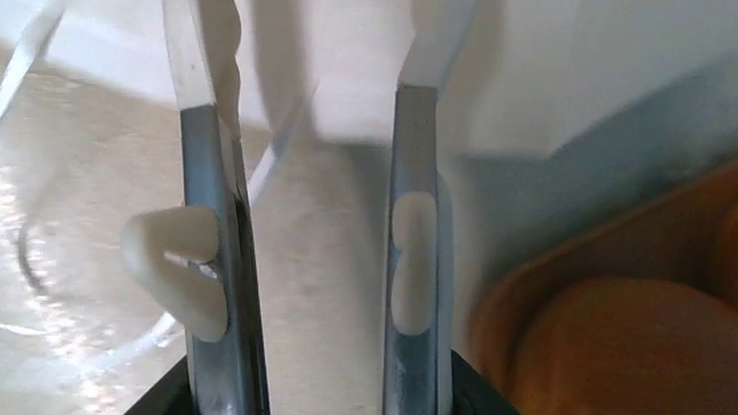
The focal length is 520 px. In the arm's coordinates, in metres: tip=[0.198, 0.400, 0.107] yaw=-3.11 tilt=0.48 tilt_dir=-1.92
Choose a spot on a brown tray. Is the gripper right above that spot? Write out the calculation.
Brown tray: at (662, 238)
Going straight down, the gripper lands at: (269, 278)
Offset right in the picture ≈ 0.158 m
Offset up in the picture ≈ 0.012 m
Picture right, in the arm's axes = (cos(yaw), sin(yaw)) = (cos(-3.11), sin(-3.11)) = (-1.000, -0.032)
Picture up, in the arm's axes = (-sin(yaw), cos(yaw)) = (0.032, -1.000)
Move = offset right * picture right + offset up * picture up = 0.158 * (-1.000, -0.032) + 0.012 * (0.032, -1.000) = (-0.158, -0.017) m
New position = tip + move = (0.198, 0.400) + (-0.158, -0.017) = (0.040, 0.383) m
Distance to move = sqrt((-0.158)^2 + (-0.017)^2) = 0.159 m
Lined up (within 0.02 m)? 0.159 >= 0.02, so no
